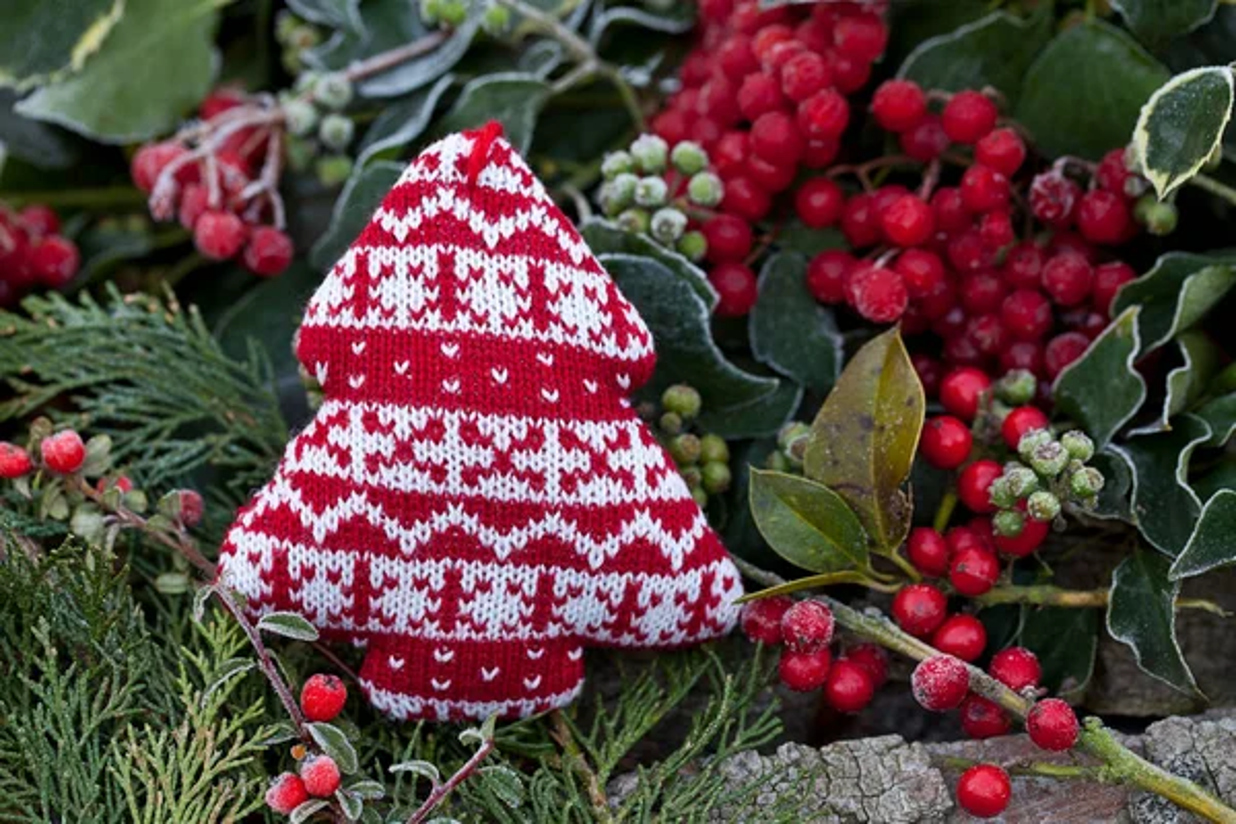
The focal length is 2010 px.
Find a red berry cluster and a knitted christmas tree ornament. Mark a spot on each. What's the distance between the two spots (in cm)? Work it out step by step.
Red berry cluster: at (221, 182), depth ~ 44.4 cm
Knitted christmas tree ornament: at (476, 460), depth ~ 35.3 cm
Difference across the image ~ 8.6 cm
Depth difference = 44.4 - 35.3 = 9.1 cm
Distance = sqrt(difference across the image**2 + depth difference**2) = sqrt(8.6**2 + 9.1**2) = 12.5 cm
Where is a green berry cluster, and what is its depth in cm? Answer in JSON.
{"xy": [660, 192], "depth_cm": 39.3}
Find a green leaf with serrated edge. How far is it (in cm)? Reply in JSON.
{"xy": [870, 437], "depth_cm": 36.3}
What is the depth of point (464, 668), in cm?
36.2
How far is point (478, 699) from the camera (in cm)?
36.5
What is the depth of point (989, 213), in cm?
39.1
